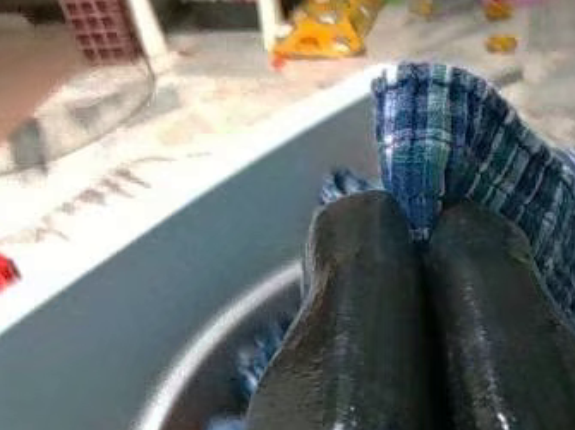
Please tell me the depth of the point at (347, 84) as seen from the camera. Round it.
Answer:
I'd estimate 48 centimetres.
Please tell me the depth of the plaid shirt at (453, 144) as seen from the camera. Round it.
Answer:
I'd estimate 10 centimetres.
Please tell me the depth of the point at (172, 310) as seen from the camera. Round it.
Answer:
I'd estimate 41 centimetres.
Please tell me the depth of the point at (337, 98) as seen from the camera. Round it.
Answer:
I'd estimate 47 centimetres.
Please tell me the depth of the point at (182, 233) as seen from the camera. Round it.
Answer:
I'd estimate 41 centimetres.
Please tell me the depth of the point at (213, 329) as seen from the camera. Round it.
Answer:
I'd estimate 40 centimetres.
